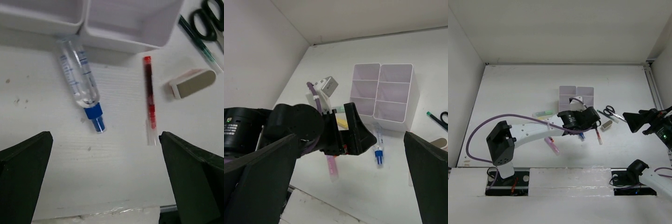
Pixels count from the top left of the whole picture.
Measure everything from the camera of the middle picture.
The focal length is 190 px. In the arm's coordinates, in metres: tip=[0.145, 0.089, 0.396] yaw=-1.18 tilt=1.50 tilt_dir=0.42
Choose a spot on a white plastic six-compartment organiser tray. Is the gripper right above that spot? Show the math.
White plastic six-compartment organiser tray: at (394, 122)
Going straight down, the gripper lands at: (427, 205)
Gap right in the image ≈ -0.034 m
Gap up in the image ≈ 0.201 m
Image right, in the arm's axes = (cos(yaw), sin(yaw)) = (cos(-1.18), sin(-1.18)) = (0.381, -0.925)
Image up, in the arm's axes = (-sin(yaw), cos(yaw)) = (0.925, 0.381)
Move = gap right × image right + gap up × image up = -0.034 × (0.381, -0.925) + 0.201 × (0.925, 0.381) = (0.173, 0.108) m
Target = tip + move = (0.145, 0.089) + (0.173, 0.108) = (0.318, 0.197) m
Distance to move = √(0.173² + 0.108²) = 0.204 m
Lined up (within 0.02 m)? 0.204 ≥ 0.02, so no
